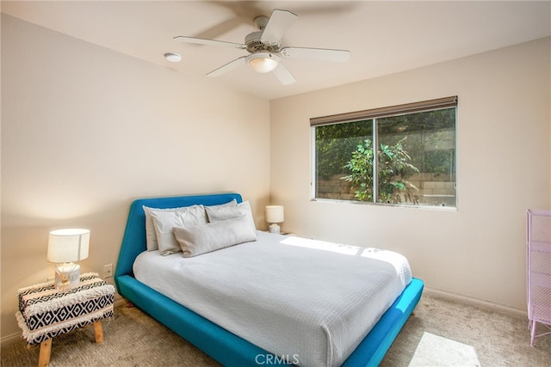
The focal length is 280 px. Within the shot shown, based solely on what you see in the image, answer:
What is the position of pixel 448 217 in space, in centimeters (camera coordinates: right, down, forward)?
(183, 36, 294)

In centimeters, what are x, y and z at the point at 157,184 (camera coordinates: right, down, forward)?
(-129, 1, 305)

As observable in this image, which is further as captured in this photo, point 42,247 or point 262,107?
point 262,107

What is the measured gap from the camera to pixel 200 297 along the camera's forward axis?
1985 mm

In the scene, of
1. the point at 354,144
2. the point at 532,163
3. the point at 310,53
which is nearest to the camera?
the point at 310,53

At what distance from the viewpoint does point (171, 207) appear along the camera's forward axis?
3027 millimetres

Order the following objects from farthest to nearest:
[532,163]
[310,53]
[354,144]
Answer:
[354,144] > [532,163] > [310,53]

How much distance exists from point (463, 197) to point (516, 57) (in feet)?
4.46

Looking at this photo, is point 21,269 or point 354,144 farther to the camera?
point 354,144

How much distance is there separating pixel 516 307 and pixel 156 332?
10.6ft

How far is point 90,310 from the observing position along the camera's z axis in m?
2.06

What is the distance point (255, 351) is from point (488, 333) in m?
1.99

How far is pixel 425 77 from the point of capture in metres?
3.04

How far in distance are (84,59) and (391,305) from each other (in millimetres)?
3306

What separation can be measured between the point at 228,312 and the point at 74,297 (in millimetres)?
1151

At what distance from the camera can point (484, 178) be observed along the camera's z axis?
108 inches

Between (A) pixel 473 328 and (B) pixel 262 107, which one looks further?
(B) pixel 262 107

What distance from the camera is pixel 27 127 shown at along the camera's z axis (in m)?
2.20

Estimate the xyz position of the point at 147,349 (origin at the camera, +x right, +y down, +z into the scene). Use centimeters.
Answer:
(-95, 123, 207)

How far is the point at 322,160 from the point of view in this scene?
13.3 ft

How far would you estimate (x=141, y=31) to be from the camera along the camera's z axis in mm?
2324

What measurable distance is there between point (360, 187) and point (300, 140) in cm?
111

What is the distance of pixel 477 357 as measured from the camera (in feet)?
6.54
